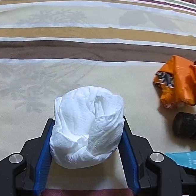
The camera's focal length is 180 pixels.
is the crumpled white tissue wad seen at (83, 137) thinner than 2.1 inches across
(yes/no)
Yes.
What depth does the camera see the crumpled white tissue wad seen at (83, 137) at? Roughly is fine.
4 inches.
